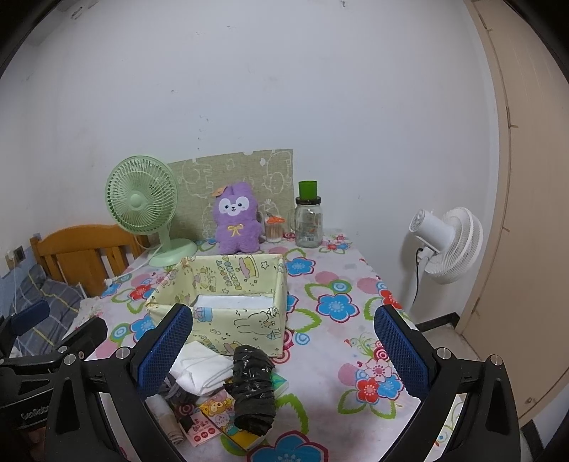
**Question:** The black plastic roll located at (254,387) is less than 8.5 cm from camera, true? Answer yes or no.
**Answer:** No

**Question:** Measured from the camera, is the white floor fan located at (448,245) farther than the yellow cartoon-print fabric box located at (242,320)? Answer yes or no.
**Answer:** Yes

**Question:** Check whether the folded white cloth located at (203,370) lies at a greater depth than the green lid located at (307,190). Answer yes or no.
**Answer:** No

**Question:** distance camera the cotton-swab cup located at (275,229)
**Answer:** 66 cm

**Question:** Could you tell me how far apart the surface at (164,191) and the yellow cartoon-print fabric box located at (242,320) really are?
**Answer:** 39 cm

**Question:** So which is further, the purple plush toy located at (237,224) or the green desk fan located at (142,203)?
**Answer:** The purple plush toy

